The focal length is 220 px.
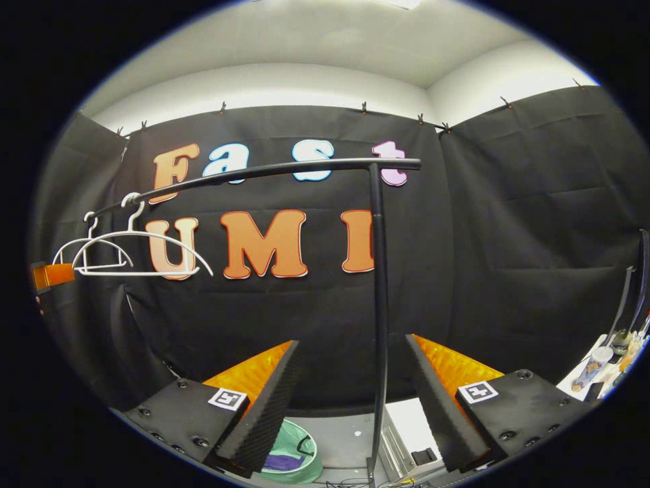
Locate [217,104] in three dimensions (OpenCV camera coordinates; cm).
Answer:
(-67.3, -94.6, 91.5)

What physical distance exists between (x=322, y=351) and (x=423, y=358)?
97.3 cm

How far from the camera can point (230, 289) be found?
0.878 m

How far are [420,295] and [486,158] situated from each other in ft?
2.955

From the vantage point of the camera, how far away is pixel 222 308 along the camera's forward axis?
871mm

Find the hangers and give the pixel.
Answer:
[141,252]

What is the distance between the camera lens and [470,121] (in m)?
0.863

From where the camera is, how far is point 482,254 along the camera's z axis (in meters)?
0.856

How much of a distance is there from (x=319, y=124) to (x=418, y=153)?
579mm

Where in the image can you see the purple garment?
(282,463)

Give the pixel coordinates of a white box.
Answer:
(409,430)

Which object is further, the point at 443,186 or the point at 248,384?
the point at 443,186

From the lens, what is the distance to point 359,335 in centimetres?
94.5

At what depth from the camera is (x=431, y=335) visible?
3.178 feet

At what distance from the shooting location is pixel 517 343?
0.574m

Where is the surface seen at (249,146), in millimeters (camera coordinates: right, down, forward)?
(-384, -545, 923)

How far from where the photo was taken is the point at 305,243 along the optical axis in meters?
0.926

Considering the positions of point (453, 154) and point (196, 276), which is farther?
point (453, 154)

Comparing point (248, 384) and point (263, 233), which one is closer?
point (248, 384)

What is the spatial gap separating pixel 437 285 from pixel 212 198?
1.203 meters
